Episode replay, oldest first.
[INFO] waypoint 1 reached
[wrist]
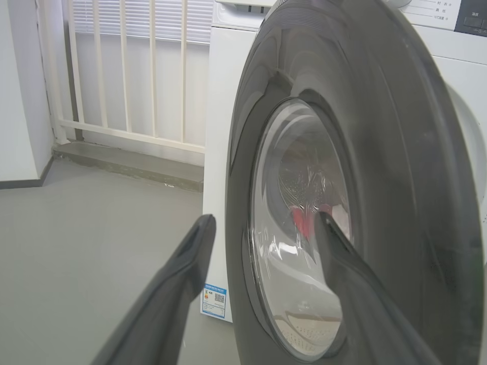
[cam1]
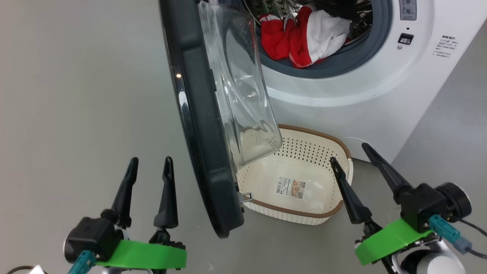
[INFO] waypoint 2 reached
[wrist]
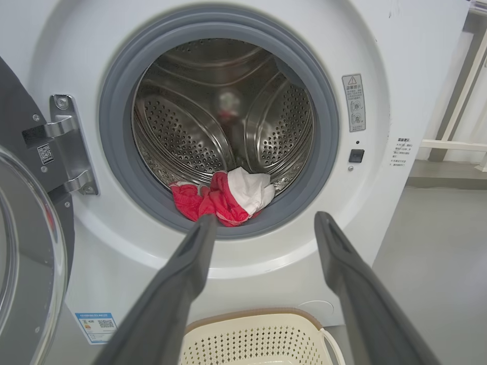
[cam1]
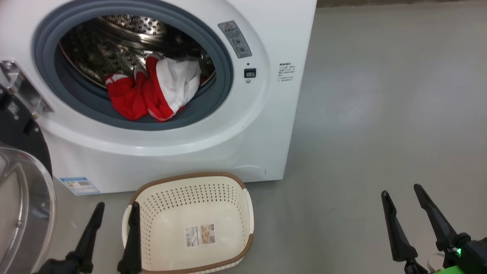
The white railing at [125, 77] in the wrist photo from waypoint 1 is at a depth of 129.5 centimetres.
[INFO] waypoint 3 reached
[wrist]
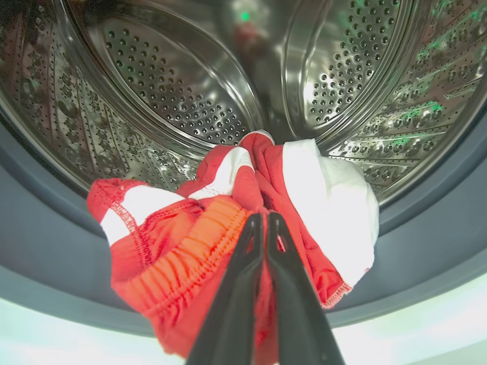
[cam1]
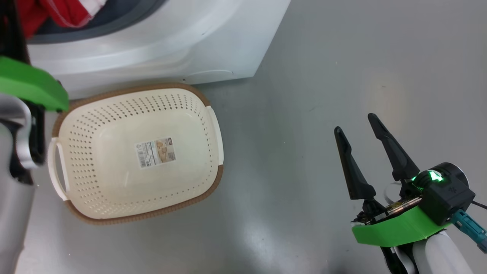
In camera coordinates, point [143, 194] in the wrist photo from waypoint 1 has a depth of 134.2 centimetres.
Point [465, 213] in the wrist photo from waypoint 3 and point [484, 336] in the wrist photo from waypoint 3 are 11.8 centimetres apart.
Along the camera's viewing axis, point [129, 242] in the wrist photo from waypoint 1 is 98.6 centimetres out.
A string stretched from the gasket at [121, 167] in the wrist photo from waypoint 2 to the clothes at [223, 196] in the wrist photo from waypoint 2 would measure 18.5 centimetres.
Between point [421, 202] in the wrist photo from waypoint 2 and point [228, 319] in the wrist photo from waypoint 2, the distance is 107.9 centimetres.
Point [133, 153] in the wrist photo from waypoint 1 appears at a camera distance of 159.7 centimetres.
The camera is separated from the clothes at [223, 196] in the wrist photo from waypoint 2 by 48.6 centimetres.
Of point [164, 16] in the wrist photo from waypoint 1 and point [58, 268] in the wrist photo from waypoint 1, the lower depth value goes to point [58, 268] in the wrist photo from waypoint 1.
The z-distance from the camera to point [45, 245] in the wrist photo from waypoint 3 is 15.8 centimetres.
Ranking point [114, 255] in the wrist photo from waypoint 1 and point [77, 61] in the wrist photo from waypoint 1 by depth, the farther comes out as point [77, 61] in the wrist photo from waypoint 1.
